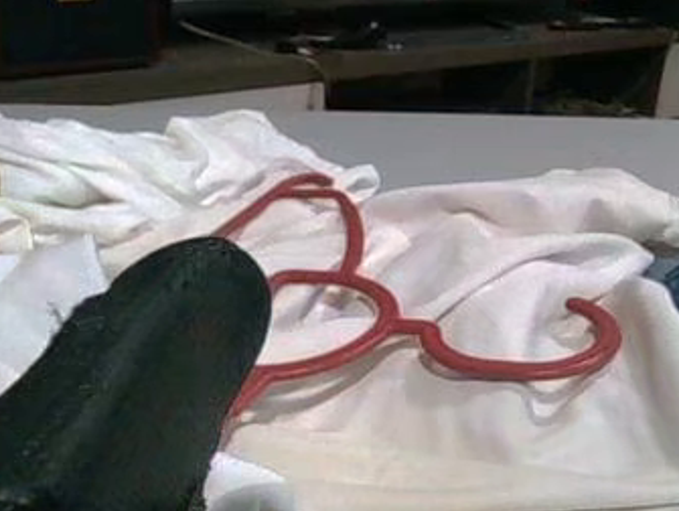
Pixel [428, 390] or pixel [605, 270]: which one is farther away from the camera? pixel [605, 270]
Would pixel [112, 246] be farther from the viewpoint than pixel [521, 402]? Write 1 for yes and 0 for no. 1
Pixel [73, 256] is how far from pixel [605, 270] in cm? 21.2
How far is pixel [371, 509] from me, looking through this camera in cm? 22.9
